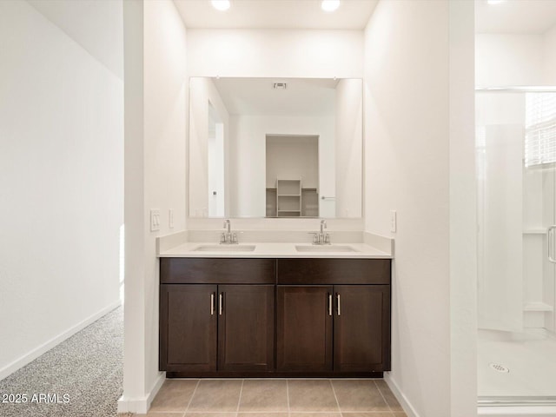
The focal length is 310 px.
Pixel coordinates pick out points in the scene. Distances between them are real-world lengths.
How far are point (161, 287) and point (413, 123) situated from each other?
184 centimetres

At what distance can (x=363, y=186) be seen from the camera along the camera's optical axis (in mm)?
2605

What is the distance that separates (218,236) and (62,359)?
1483mm

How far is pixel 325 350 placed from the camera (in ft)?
6.70

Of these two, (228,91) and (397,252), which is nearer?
(397,252)

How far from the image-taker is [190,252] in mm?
2088

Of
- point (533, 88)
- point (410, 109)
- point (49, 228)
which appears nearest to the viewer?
point (410, 109)

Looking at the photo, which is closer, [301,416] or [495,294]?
[301,416]

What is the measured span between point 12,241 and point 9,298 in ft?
1.29

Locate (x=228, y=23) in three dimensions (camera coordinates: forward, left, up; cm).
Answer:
(252, 40, 150)

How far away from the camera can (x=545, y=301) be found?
2607mm

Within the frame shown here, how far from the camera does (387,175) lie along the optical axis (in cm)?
210

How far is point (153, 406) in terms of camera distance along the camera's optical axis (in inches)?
72.7

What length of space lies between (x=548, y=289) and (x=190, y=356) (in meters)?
2.90

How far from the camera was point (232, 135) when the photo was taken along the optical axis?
2.70 m

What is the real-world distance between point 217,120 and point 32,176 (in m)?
1.49

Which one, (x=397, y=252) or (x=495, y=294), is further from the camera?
(x=495, y=294)

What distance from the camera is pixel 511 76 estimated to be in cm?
263

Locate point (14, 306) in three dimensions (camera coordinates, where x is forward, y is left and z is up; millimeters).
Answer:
(2203, 1872, -694)

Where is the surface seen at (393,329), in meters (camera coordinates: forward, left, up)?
(2.01, -0.75, -0.78)

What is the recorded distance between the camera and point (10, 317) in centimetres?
217

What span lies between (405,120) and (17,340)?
302cm

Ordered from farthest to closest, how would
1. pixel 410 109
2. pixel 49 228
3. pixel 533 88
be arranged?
pixel 49 228, pixel 533 88, pixel 410 109
